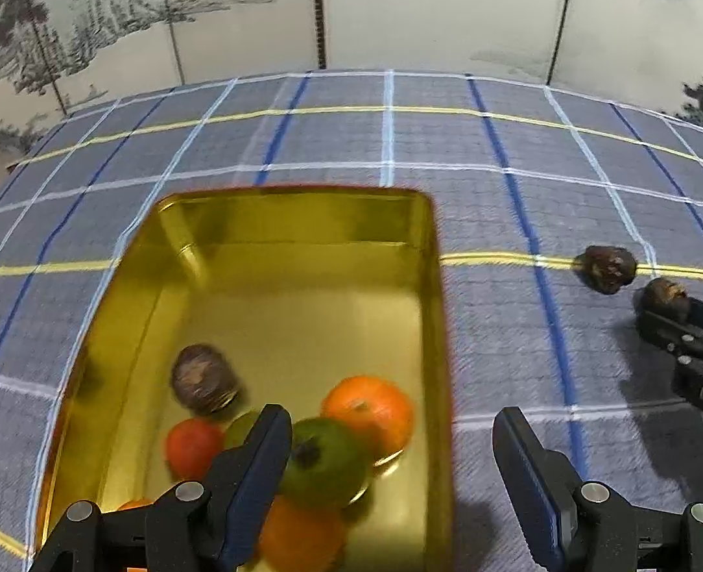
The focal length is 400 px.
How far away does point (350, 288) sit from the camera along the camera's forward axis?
0.242m

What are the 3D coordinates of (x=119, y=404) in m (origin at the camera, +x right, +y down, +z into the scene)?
(-0.134, 0.065, 0.193)

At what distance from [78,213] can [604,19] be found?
942 millimetres

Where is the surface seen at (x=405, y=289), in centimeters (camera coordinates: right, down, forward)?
(3.3, 0.2, 23.9)

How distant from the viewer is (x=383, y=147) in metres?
0.342

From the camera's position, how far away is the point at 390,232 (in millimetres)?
249

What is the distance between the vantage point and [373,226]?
0.812ft

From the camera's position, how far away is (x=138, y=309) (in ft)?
0.713

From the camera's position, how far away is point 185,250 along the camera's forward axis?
0.262m

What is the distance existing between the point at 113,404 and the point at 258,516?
15.5cm

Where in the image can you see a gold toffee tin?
(434, 323)

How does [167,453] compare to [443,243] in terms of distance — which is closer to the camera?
[167,453]

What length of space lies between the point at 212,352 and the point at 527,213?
240 mm

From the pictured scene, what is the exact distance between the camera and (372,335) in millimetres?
220

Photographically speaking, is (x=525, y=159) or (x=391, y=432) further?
(x=525, y=159)

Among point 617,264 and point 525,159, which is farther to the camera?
point 525,159

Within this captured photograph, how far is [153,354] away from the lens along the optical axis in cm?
21.7

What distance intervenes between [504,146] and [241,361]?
0.298m
